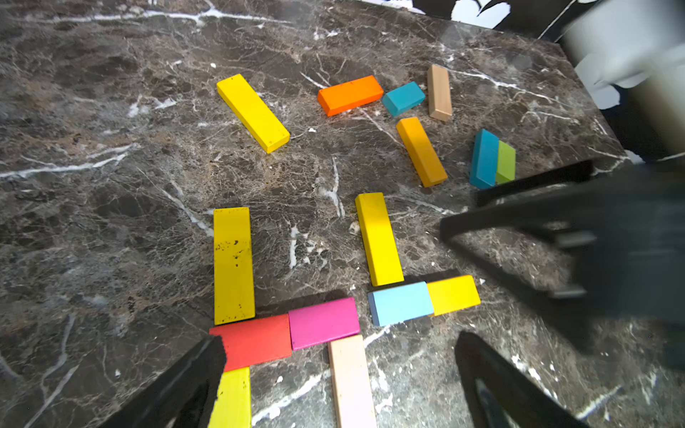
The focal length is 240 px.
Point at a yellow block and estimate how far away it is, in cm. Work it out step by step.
Location: (262, 123)
Edges: (226, 79), (280, 146)
Apparent size = sqrt((280 - 226)^2 + (146 - 79)^2) = 86 px
Actual size: about 9.4 cm
Distance = focal length * actual size / apparent size = 240 * 9.4 / 86 = 26.2 cm
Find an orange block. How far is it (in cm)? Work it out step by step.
Location: (339, 98)
Edges: (346, 82), (354, 108)
Apparent size = sqrt((354 - 346)^2 + (108 - 82)^2) = 27 px
Actual size: about 3.3 cm
Distance = focal length * actual size / apparent size = 240 * 3.3 / 27 = 29.3 cm
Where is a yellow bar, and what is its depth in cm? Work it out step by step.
Location: (234, 286)
Edges: (214, 266), (251, 266)
Apparent size = 251 - 214 = 37 px
Actual size: about 2.9 cm
Distance = focal length * actual size / apparent size = 240 * 2.9 / 37 = 18.8 cm
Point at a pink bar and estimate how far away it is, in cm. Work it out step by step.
Location: (322, 323)
Edges: (290, 331), (357, 315)
Apparent size = sqrt((357 - 290)^2 + (331 - 315)^2) = 69 px
Actual size: about 5.9 cm
Distance = focal length * actual size / apparent size = 240 * 5.9 / 69 = 20.5 cm
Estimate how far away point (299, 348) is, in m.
0.193
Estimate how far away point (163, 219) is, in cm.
21.2
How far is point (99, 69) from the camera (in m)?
0.243
